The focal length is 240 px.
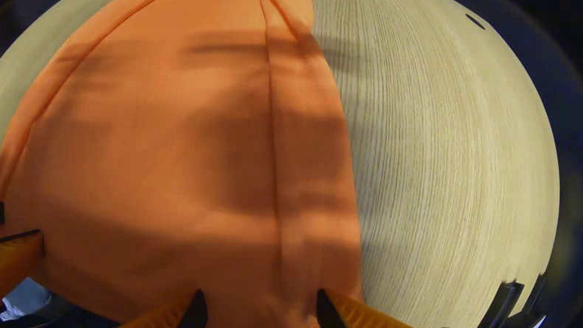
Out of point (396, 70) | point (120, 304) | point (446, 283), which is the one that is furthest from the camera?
point (396, 70)

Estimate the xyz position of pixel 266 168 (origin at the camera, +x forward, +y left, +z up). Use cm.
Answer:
(13.3, 1.4, -0.2)

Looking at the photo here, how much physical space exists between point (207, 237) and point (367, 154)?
110mm

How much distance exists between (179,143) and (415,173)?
0.491ft

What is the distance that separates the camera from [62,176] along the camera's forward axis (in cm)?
11.0

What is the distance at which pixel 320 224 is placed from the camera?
0.416 feet

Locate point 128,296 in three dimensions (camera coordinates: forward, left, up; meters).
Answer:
(0.100, 0.101, -0.091)

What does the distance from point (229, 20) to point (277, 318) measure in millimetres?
243

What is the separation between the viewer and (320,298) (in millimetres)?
115

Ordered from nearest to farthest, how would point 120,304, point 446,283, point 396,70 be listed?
point 120,304 < point 446,283 < point 396,70

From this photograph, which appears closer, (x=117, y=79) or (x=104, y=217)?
(x=104, y=217)

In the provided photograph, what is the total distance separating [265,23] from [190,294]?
22.2 centimetres

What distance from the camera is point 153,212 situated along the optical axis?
0.117m

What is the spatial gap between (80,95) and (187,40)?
10.0 centimetres

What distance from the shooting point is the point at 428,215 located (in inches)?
5.34

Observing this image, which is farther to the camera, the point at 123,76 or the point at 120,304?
the point at 123,76

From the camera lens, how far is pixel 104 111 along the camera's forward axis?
127 millimetres

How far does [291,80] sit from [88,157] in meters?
0.149

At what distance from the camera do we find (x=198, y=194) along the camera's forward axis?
0.124 metres

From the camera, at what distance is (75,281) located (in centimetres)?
9.3

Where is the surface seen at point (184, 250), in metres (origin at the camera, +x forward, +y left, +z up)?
(0.115, 0.059, -0.054)

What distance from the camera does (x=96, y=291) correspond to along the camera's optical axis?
0.096m
